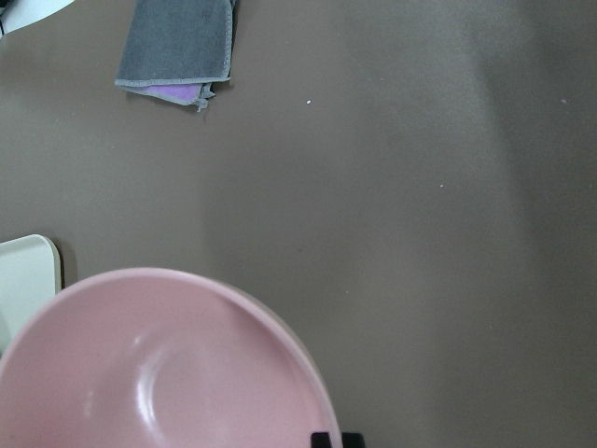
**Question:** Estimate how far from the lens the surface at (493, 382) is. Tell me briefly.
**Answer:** About 28.0 cm.

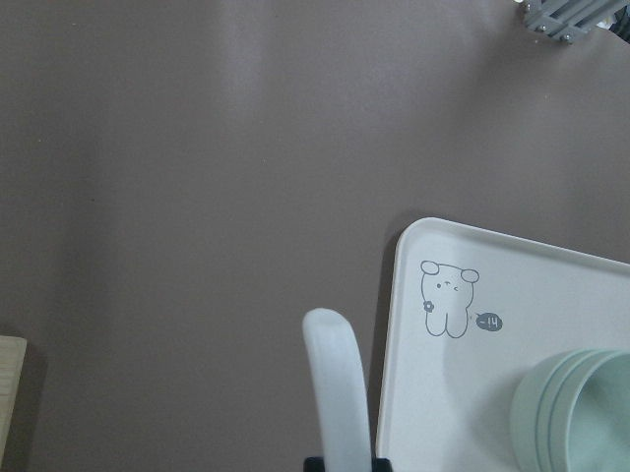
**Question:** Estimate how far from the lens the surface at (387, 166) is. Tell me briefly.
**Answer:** About 40.2 cm.

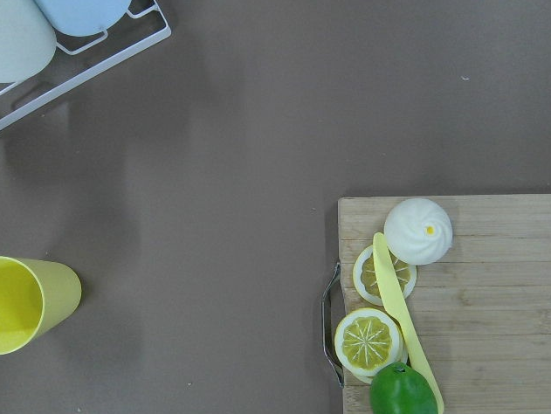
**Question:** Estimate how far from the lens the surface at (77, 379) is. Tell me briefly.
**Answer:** About 38.8 cm.

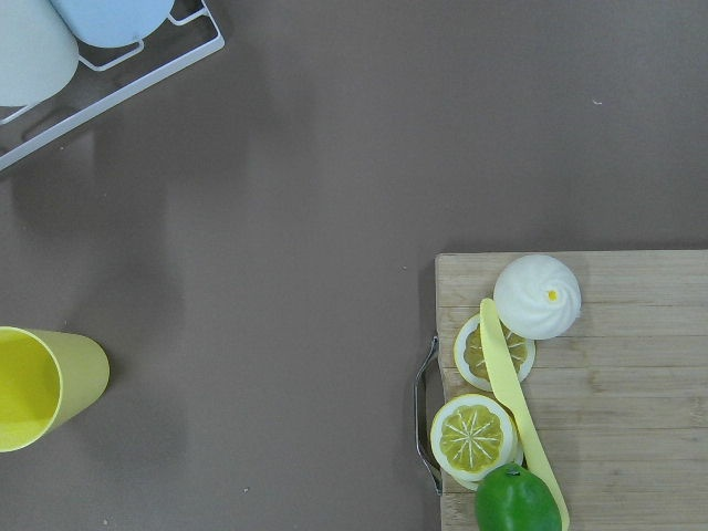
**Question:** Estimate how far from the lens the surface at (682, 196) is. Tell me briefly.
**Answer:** About 40.0 cm.

